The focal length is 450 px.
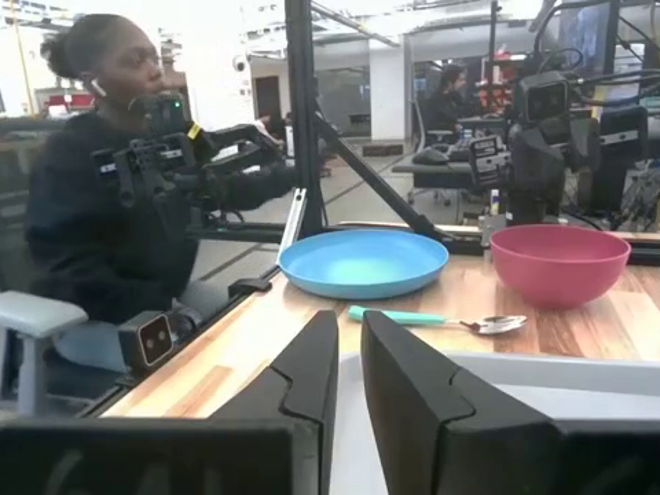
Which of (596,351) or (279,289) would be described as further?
(279,289)

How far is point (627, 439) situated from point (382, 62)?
4.48 metres

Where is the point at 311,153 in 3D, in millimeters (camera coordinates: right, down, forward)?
(-34, -164, 776)

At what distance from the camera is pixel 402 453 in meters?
0.07

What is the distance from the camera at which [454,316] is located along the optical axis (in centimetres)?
53.5

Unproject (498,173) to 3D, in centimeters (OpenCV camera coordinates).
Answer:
(20.6, -9.0, 56.0)

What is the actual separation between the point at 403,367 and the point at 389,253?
2.138 ft

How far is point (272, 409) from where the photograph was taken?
6.0 centimetres

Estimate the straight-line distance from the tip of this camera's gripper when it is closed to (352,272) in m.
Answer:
0.57

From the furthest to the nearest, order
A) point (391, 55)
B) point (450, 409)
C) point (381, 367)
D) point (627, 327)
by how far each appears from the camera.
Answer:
1. point (391, 55)
2. point (627, 327)
3. point (381, 367)
4. point (450, 409)

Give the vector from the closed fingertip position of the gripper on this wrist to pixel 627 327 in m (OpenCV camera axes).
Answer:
(0.317, 0.068, 0.385)

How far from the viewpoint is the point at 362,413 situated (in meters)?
0.37

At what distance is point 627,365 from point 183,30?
13.515 feet

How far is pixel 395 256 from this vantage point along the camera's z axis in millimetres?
714

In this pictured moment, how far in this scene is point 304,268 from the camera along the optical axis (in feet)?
2.22

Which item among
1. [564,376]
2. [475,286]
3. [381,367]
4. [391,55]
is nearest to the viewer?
[381,367]

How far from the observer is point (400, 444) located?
76 mm

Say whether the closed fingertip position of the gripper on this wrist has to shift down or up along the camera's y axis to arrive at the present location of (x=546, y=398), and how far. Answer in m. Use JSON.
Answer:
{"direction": "down", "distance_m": 0.109}

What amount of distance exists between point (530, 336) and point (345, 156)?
0.42 metres

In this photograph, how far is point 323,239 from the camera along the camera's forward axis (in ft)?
2.43

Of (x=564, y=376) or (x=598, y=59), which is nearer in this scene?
(x=564, y=376)

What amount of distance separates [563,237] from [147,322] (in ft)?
1.74

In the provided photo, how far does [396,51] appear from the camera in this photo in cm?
410.5

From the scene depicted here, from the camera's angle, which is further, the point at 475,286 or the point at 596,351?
the point at 475,286

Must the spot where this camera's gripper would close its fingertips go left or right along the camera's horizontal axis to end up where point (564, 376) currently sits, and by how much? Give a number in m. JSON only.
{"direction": "right", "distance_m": 0.201}

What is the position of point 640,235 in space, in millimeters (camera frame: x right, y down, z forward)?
(519, -19, 771)

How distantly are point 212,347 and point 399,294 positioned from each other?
253 mm
